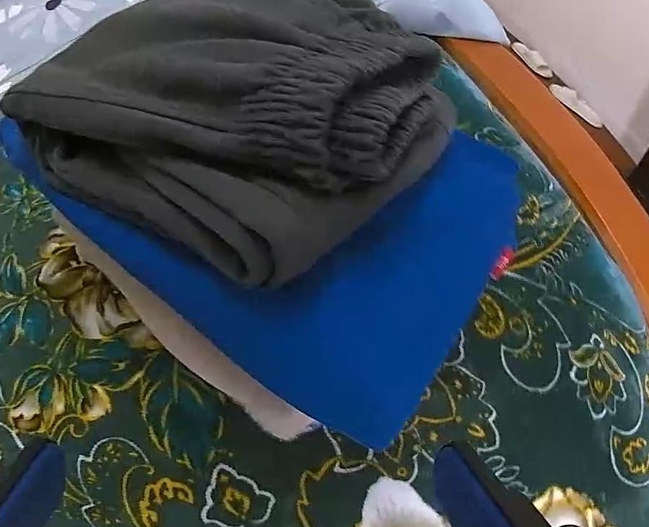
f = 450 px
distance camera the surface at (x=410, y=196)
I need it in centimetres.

It's roughly 24.3 centimetres from the lens.

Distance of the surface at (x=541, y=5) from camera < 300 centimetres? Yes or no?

yes

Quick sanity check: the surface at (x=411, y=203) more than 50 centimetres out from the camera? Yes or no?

no

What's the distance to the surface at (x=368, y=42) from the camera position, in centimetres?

I'd say 20.1 centimetres.

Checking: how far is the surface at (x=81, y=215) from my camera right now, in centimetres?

It's roughly 23.1 centimetres from the lens.

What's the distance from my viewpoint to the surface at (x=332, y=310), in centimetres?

The camera is 20.4 centimetres from the surface at (x=332, y=310).

